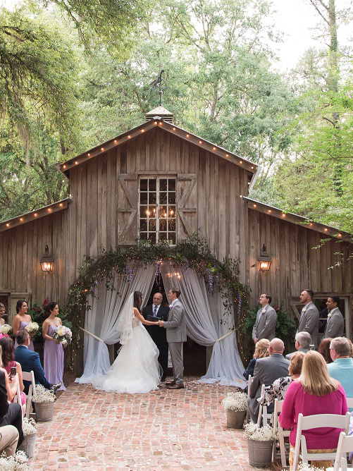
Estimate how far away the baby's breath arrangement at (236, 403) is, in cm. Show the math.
Edges: (221, 402), (247, 402)
Real size ≈ 36.5 cm
Size in pixels = 247 - 221 = 26 px
Focal length ≈ 550 px
Distance from the camera = focal length × real size / size in pixels = 550 × 36.5 / 26 = 772.1 cm
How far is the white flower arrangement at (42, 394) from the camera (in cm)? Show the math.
Edges: (32, 396), (55, 396)
Real size ≈ 34.0 cm
Size in pixels = 55 - 32 = 23 px
Distance from the camera = focal length × real size / size in pixels = 550 × 34.0 / 23 = 813.0 cm
